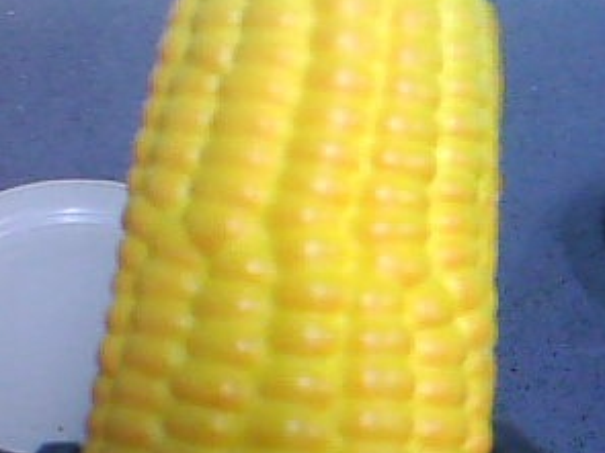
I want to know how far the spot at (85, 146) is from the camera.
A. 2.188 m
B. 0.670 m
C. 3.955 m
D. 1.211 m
B. 0.670 m
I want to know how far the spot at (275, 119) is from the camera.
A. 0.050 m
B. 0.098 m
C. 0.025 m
B. 0.098 m
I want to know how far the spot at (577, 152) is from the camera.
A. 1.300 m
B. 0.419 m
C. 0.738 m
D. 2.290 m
C. 0.738 m
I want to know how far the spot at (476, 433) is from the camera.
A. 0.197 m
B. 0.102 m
B. 0.102 m
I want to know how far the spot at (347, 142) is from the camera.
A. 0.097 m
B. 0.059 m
A. 0.097 m
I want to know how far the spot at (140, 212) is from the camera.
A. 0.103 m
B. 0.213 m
A. 0.103 m
